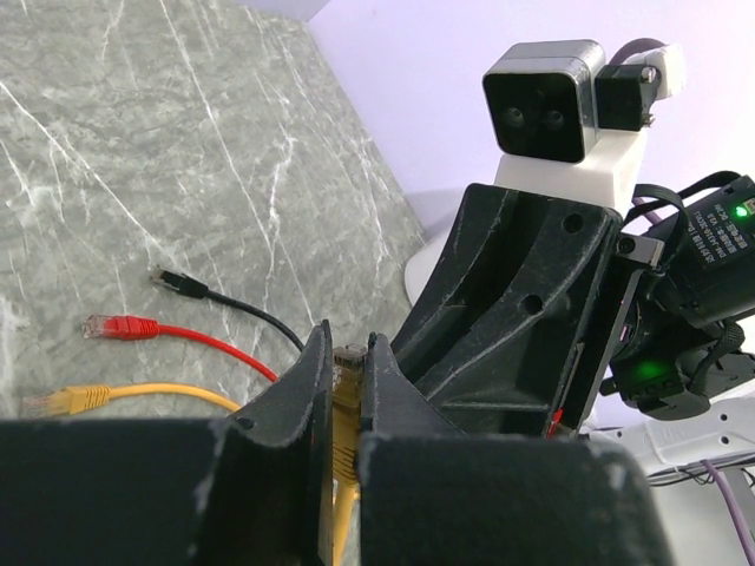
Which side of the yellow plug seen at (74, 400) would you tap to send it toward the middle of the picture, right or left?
left
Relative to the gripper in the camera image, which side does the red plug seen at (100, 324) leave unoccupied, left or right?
right
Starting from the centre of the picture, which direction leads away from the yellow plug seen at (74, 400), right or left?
right
